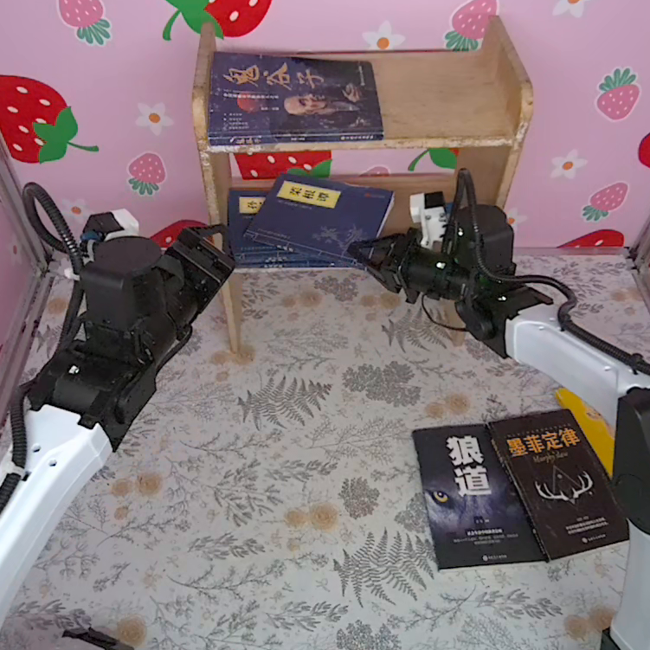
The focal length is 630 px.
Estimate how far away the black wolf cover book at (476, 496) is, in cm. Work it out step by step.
Actual span ≈ 20.6 cm
Edges: (462, 425), (490, 566)
Span in pixels = √((490 − 462)² + (566 − 425)²) = 144 px
Distance from the camera = focal length × actual span / span in pixels = 630 × 20.6 / 144 = 90.1 cm
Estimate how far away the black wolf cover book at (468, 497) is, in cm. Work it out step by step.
Actual span ≈ 13.4 cm
Edges: (424, 506), (513, 488)
Span in pixels = √((513 − 424)² + (506 − 488)²) = 91 px
Distance from the camera = focal length × actual span / span in pixels = 630 × 13.4 / 91 = 92.8 cm
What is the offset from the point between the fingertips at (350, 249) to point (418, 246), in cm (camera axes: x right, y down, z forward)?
8.6, 0.1, -5.5
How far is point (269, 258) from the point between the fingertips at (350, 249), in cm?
11.7
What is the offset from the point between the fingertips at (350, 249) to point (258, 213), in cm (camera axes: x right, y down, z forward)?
-13.3, -6.0, 5.9
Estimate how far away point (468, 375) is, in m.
1.066
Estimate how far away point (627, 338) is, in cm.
112.2
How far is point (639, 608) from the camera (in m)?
0.622
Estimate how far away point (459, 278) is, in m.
0.781
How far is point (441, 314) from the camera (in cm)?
114.7
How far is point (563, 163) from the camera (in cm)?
112.6
